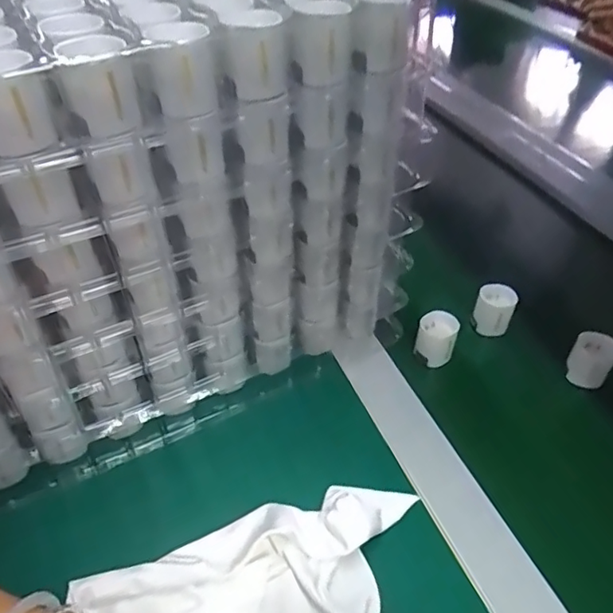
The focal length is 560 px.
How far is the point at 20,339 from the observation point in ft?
0.997

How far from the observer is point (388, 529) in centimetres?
34.8

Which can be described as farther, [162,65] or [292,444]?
[292,444]

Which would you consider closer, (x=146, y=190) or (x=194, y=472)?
(x=146, y=190)

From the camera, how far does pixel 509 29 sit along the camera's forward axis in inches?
50.58

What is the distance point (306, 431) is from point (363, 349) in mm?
80

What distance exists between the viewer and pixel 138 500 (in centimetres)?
39.6

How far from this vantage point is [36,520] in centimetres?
37.0

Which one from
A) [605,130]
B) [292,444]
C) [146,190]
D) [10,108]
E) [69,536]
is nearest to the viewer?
[10,108]

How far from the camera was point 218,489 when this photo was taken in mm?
419

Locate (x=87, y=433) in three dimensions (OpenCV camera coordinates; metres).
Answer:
(-0.139, 0.081, 0.358)

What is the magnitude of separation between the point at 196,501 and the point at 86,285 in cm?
19.7

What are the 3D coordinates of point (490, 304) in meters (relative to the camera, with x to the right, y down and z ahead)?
(0.155, -0.002, 0.474)

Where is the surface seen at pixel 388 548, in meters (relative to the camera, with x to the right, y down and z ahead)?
(0.050, 0.149, 0.347)

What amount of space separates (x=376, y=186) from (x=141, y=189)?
0.512 ft

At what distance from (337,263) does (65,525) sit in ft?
0.843

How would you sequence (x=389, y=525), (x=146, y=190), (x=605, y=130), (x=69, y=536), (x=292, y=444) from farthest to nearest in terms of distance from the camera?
1. (x=605, y=130)
2. (x=292, y=444)
3. (x=69, y=536)
4. (x=389, y=525)
5. (x=146, y=190)

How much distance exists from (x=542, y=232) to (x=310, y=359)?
0.927m

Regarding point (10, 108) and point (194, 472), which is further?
point (194, 472)

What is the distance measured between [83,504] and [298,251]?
0.737ft

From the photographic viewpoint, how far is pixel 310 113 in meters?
0.316

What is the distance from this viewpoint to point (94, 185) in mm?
283

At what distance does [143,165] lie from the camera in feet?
0.908
